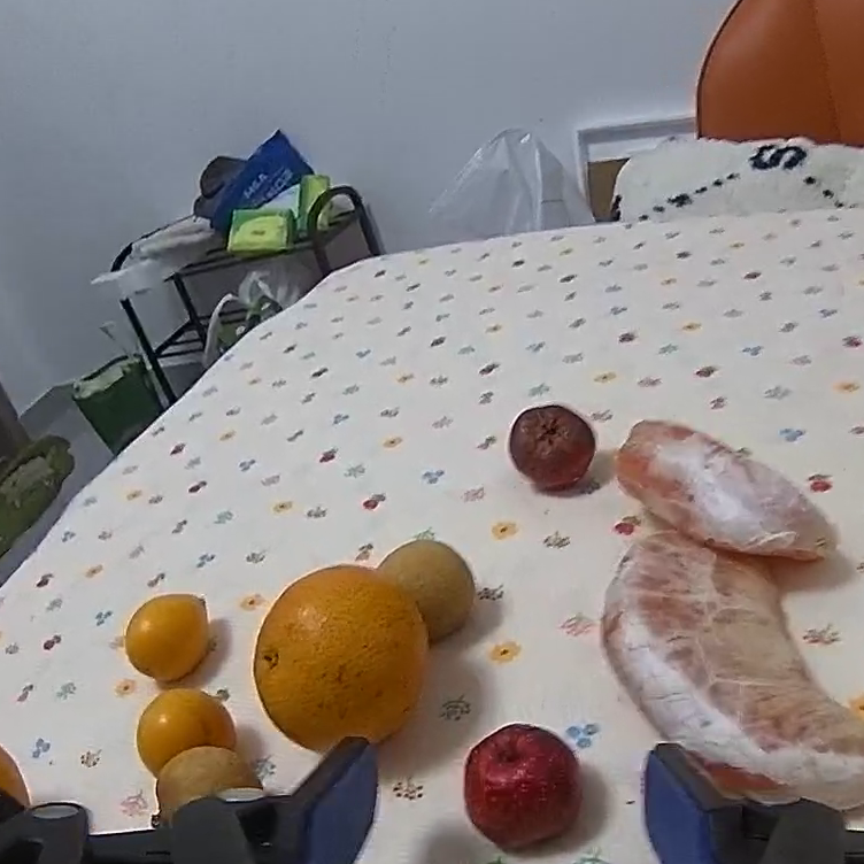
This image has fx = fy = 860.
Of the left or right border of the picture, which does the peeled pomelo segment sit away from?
left
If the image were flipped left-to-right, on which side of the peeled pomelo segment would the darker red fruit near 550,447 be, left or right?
right
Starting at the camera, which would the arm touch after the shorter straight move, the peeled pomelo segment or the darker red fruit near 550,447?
the peeled pomelo segment
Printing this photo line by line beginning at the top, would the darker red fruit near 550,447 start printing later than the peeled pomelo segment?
no
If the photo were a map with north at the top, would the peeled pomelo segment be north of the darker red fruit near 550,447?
no
